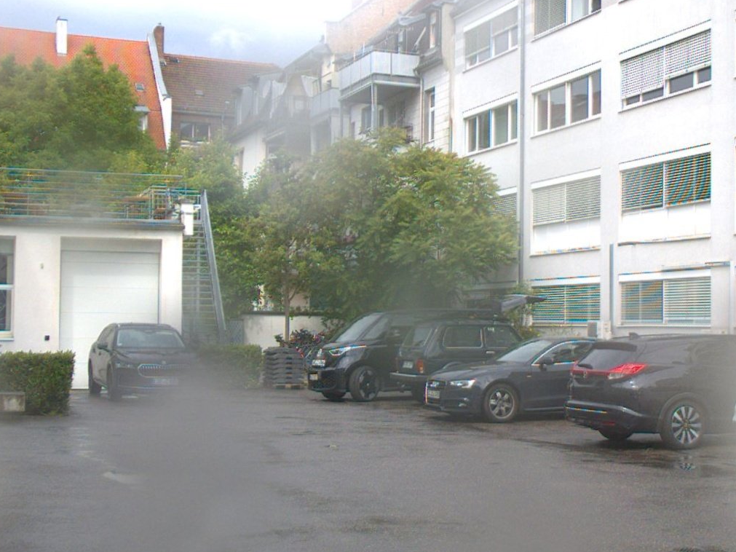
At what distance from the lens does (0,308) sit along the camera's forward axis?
29.2 meters

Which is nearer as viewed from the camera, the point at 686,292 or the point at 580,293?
the point at 686,292

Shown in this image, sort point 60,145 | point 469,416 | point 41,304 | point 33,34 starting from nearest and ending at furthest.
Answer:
1. point 469,416
2. point 41,304
3. point 60,145
4. point 33,34

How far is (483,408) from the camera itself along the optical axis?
19396mm

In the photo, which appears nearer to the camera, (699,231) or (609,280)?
(699,231)

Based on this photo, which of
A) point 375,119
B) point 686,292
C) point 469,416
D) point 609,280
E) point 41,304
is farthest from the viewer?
point 375,119

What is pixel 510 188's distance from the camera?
4035cm

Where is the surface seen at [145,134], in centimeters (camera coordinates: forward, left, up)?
(6366, 1194, 726)

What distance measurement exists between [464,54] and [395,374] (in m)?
22.6

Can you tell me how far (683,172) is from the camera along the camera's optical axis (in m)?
31.5

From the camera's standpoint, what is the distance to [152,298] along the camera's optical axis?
30426mm

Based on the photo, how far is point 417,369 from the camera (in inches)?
900

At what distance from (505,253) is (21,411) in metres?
20.5

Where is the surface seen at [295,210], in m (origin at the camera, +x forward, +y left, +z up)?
(36.82, 2.24, 1.96)

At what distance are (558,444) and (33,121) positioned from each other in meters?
46.3

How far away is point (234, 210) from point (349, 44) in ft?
60.9

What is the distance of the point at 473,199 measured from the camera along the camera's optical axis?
38.4m

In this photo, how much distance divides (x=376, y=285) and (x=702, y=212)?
1225cm

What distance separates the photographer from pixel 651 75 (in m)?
32.8

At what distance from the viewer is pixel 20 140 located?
57441 millimetres

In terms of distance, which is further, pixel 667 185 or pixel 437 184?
pixel 437 184

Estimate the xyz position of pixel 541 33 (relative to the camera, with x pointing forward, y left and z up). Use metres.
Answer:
(38.86, -5.77, 7.67)

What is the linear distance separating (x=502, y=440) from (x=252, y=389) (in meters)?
13.1
